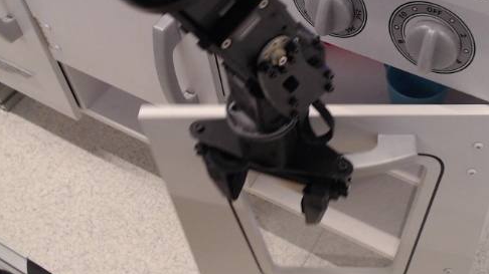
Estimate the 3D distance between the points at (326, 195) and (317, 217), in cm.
3.3
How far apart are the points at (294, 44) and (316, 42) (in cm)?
4.2
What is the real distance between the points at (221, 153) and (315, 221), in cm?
7.7
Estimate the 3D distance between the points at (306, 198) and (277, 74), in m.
0.121
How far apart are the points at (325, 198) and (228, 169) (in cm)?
6.4
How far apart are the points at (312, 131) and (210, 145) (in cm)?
6.5
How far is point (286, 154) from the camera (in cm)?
35.1
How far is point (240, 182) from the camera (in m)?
0.422
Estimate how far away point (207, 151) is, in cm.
38.2
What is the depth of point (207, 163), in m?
0.380
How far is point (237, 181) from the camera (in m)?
0.414
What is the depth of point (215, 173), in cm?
38.6
